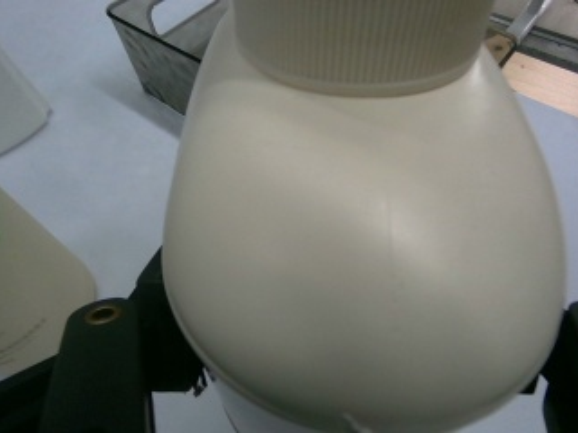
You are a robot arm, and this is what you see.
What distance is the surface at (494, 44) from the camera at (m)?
0.277
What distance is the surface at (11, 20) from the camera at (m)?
0.422
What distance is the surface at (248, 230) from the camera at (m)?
0.063
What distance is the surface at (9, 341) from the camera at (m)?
0.197
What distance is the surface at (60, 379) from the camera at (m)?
0.057
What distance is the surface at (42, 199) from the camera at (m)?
0.298
